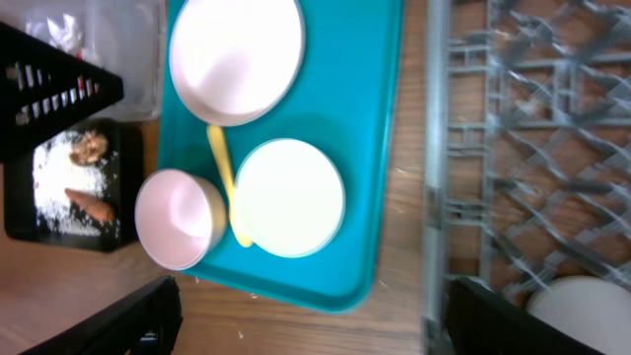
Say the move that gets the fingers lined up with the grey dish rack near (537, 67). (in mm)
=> Right 193 mm, then up 43 mm.
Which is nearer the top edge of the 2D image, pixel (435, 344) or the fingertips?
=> The fingertips.
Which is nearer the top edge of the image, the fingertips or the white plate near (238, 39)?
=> The white plate near (238, 39).
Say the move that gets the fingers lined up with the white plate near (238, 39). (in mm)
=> Left 95 mm, then up 61 mm.
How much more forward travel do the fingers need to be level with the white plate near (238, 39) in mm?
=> 355 mm.
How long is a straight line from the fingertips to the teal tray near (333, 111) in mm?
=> 280 mm.
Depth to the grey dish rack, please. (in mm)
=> 274 mm.
